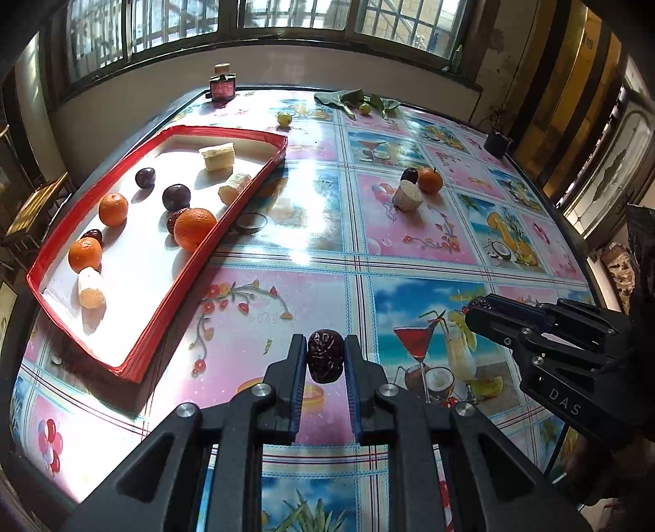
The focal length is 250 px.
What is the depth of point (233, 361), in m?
0.149
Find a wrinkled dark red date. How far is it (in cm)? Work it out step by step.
Position in the image: (324, 356)
Endpoints: (325, 328), (325, 384)
Span in the image = 384 − 328 = 56 px
Actual span ≈ 2.7 cm
Distance from the camera = focal length × actual span / span in the image = 250 × 2.7 / 56 = 12.1 cm
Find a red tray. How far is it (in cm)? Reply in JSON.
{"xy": [164, 299], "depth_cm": 13.2}
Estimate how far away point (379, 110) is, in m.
0.443
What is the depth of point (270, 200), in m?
0.237
